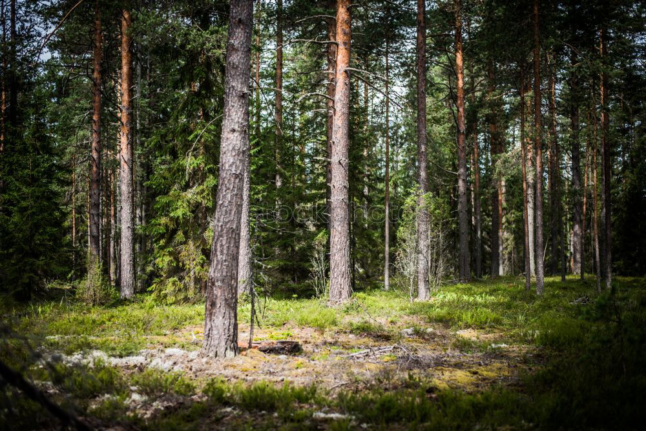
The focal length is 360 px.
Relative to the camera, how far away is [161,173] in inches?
497

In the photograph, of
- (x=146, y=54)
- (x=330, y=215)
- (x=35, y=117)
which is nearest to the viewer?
(x=330, y=215)

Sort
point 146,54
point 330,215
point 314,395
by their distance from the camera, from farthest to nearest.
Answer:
1. point 146,54
2. point 330,215
3. point 314,395

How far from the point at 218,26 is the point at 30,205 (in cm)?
869

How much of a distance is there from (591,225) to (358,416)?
75.7 ft

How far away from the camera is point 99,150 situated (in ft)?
44.2

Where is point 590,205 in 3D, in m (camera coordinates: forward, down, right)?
(19.12, -0.53, 14.17)

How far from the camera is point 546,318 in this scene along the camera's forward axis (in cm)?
842

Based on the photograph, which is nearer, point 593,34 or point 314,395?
point 314,395

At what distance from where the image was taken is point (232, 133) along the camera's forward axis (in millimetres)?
6016

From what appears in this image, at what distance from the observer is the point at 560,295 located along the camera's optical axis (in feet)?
42.8

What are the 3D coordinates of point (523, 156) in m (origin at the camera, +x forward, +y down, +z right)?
(15.52, -2.54, 8.63)

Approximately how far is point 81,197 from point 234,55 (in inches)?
946

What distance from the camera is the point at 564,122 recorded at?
65.2 feet

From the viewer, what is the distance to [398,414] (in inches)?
153

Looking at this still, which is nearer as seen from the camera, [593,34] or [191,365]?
[191,365]

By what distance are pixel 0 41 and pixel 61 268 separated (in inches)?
324

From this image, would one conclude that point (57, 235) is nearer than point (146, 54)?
Yes

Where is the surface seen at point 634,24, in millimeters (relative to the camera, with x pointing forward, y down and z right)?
(13273, -7053, 11453)

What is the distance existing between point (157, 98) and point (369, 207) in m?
15.3

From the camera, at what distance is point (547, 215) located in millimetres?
34125

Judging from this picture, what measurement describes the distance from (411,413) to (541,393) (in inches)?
68.0

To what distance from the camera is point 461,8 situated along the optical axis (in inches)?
657
